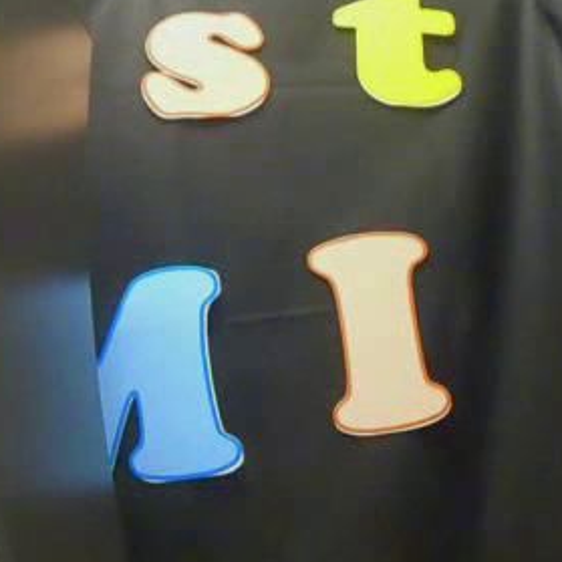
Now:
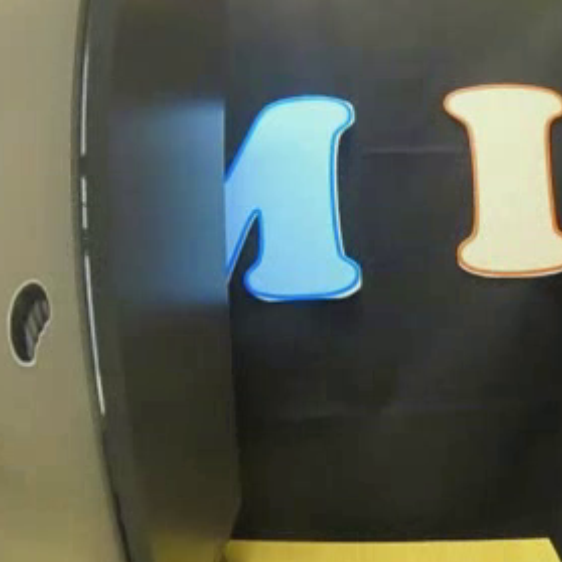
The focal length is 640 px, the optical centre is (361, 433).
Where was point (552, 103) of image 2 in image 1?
[413, 248]
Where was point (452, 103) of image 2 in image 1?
[315, 260]
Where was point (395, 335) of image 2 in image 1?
[282, 503]
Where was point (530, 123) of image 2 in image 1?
[393, 272]
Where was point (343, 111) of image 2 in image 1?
[209, 281]
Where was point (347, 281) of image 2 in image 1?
[229, 456]
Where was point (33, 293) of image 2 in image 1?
out of view
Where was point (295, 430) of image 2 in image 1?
out of view
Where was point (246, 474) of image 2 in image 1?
out of view
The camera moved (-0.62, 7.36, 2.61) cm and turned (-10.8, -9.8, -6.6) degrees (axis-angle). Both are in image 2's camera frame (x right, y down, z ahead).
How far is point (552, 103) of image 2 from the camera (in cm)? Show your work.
Match in image 1: (413, 248)
Lens distortion: too large to triangulate
Estimated depth ≈ 70.7 cm
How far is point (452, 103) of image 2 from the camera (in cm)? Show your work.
Match in image 1: (315, 260)
Lens distortion: too large to triangulate
Estimated depth ≈ 70.6 cm
